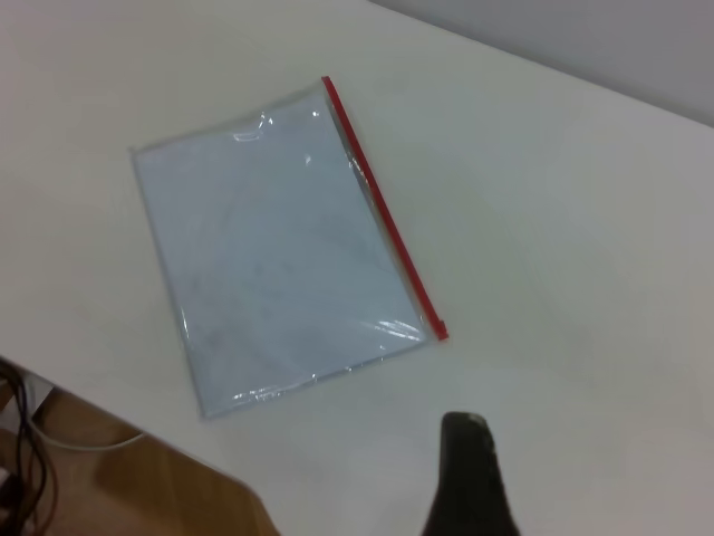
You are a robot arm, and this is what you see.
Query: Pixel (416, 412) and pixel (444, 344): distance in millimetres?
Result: Around 71 millimeters, point to point.
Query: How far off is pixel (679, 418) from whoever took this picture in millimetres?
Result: Estimated at 607 millimeters.
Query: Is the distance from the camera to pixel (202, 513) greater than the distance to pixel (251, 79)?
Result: yes
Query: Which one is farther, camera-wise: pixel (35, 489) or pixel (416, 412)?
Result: My answer is pixel (35, 489).
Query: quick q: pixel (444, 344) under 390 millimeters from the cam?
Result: no
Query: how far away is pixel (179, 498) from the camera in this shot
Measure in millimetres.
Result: 1398 millimeters from the camera.
